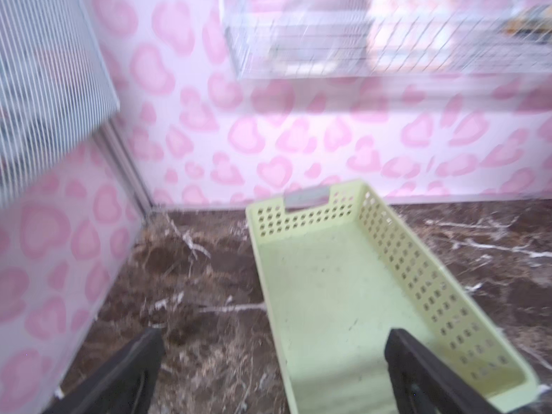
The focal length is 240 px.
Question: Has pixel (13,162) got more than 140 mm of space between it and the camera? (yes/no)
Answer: yes

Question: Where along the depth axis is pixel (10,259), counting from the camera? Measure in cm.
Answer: Roughly 28.5 cm.

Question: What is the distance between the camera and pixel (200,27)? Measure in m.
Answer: Estimated at 0.325 m.

